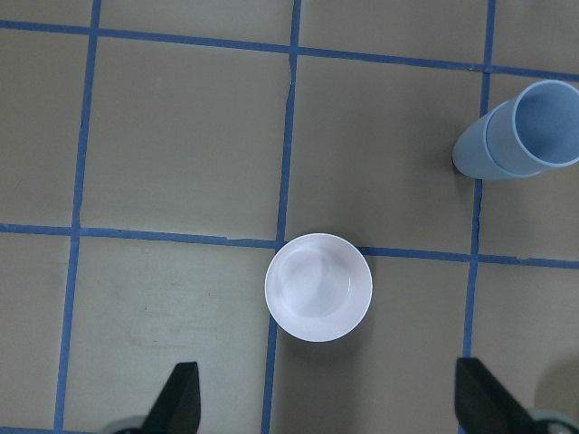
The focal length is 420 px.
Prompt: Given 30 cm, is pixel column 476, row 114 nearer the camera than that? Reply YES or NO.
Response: NO

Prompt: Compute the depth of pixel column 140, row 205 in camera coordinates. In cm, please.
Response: Roughly 49.9 cm

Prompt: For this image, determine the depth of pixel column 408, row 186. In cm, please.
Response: Roughly 51.8 cm

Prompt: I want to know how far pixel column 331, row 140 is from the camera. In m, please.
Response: Roughly 0.513 m

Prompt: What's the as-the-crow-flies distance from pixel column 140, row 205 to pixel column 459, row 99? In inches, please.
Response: Roughly 16.2 in

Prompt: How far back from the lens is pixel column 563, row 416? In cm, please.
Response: Roughly 52.2 cm

